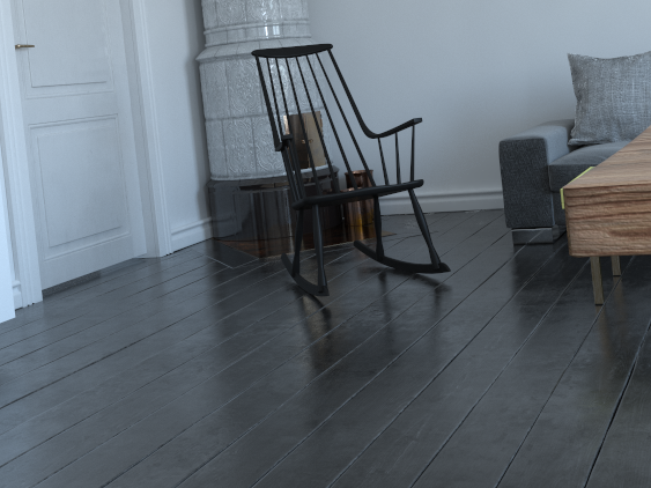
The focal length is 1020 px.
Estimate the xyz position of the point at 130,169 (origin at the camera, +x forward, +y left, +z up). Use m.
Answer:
(5.39, 1.01, 0.39)

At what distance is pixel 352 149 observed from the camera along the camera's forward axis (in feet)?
20.0

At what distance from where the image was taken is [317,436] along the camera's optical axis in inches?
98.6

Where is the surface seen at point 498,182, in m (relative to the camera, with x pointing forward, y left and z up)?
(5.77, -0.99, 0.35)

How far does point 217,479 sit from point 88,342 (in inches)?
61.2

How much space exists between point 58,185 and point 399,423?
2851 millimetres

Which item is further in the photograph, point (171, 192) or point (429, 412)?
point (171, 192)

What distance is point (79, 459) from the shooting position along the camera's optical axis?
2569 mm

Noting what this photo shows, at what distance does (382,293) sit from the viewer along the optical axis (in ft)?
13.0

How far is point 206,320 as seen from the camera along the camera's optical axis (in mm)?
3870

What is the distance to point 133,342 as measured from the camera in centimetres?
366

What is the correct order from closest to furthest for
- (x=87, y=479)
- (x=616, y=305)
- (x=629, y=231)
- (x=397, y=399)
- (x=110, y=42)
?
(x=629, y=231)
(x=87, y=479)
(x=397, y=399)
(x=616, y=305)
(x=110, y=42)

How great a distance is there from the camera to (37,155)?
477 centimetres

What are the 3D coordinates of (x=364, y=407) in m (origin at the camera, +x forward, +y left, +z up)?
(2.66, -0.10, -0.41)

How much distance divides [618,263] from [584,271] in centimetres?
19

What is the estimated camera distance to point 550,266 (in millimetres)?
4069

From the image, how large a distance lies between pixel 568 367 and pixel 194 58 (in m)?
3.70

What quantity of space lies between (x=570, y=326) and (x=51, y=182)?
2.68 m

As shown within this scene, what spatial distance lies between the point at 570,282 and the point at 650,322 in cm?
66

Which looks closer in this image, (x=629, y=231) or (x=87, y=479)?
(x=629, y=231)

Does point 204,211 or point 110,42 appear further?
point 204,211

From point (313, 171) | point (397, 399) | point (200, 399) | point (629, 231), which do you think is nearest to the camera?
point (629, 231)

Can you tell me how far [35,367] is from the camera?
350cm
